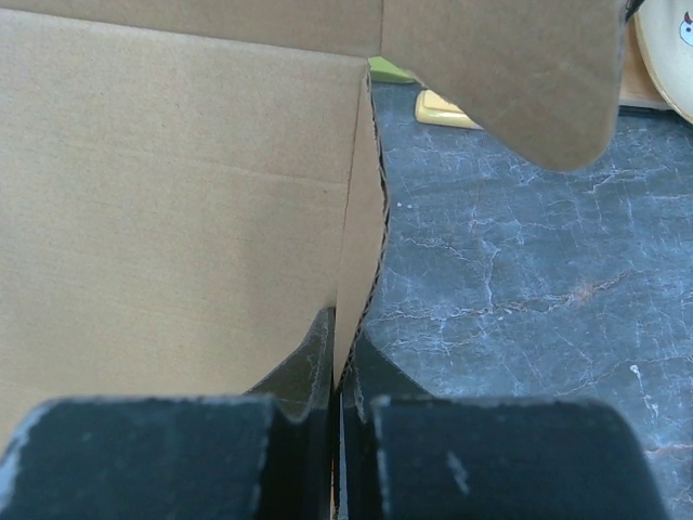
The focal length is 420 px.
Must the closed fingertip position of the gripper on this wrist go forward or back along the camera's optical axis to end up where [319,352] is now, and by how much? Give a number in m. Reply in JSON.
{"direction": "back", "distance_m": 0.045}

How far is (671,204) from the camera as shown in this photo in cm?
28.8

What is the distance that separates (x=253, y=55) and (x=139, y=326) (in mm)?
116

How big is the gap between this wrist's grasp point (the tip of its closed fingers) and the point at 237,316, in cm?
4.0

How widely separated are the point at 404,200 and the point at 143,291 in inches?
7.35

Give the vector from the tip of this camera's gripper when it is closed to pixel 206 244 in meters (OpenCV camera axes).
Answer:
(-0.047, -0.027, 0.001)

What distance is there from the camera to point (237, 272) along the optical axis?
15.2 centimetres

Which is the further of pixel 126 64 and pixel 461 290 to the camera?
pixel 461 290

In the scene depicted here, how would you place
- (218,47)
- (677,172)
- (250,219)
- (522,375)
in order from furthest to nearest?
(677,172)
(522,375)
(250,219)
(218,47)

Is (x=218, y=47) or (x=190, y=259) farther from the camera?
(x=190, y=259)

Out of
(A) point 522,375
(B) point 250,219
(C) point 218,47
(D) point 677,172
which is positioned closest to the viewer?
(C) point 218,47

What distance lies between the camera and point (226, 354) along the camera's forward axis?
0.167m

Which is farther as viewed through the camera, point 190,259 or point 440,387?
point 440,387

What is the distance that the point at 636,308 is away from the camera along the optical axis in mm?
275

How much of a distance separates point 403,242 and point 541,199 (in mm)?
101

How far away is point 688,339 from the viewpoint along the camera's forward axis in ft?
0.882

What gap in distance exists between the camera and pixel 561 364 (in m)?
0.270

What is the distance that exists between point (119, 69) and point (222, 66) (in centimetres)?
3.4

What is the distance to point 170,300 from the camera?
0.165 meters

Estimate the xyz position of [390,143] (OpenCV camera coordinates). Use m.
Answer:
(0.033, -0.085, 0.307)

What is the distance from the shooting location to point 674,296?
0.902 feet

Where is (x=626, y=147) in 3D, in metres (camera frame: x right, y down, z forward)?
(0.201, -0.081, 0.298)

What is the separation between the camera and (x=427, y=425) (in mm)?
33

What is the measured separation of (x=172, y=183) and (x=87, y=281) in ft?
0.211

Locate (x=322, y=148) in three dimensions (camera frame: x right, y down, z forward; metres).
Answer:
(-0.007, -0.033, 0.126)

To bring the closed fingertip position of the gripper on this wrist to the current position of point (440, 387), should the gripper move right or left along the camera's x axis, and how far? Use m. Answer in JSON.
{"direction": "right", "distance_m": 0.063}

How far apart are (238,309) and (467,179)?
0.668 feet
